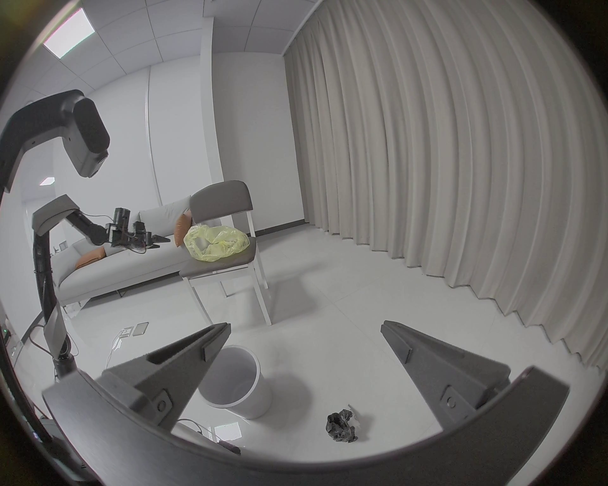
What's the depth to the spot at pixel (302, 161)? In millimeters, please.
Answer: approx. 2295 mm
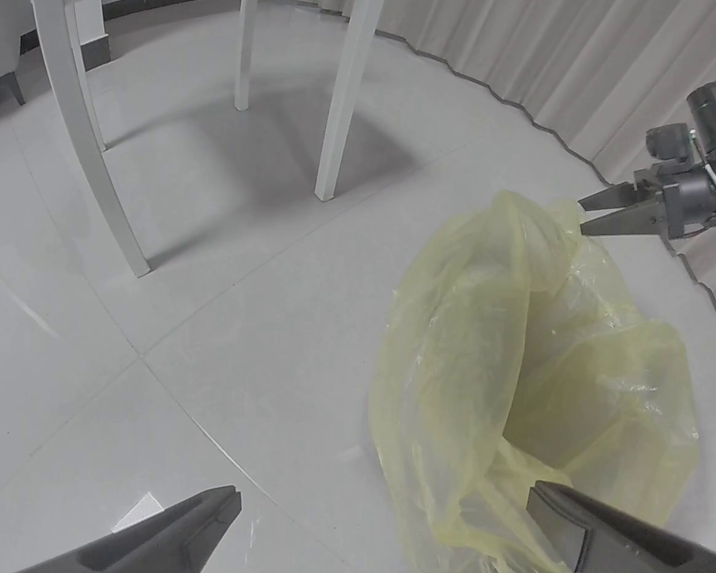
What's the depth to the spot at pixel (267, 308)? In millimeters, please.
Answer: approx. 440 mm
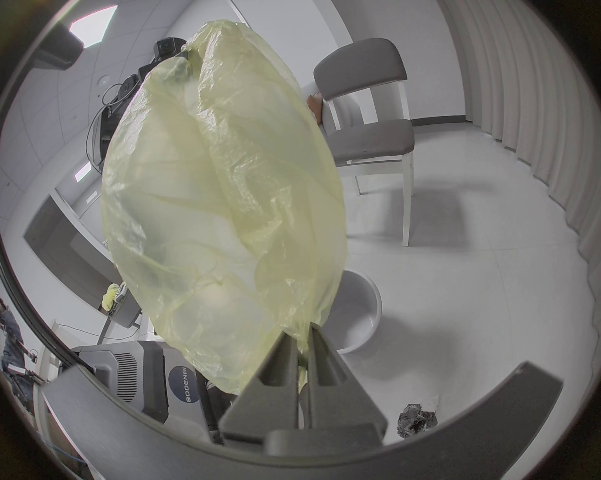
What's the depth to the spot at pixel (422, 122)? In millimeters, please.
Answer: approx. 1369 mm
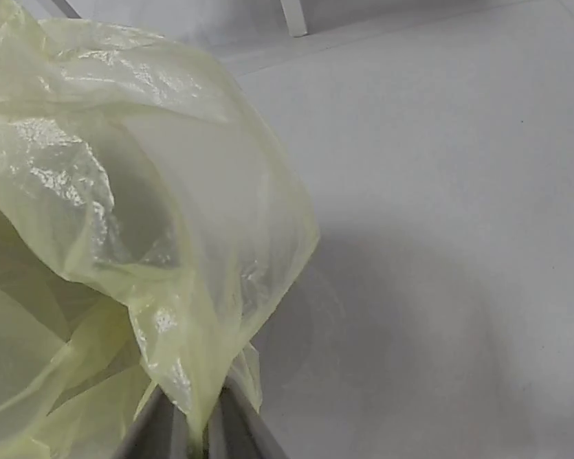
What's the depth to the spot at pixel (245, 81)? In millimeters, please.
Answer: approx. 475 mm
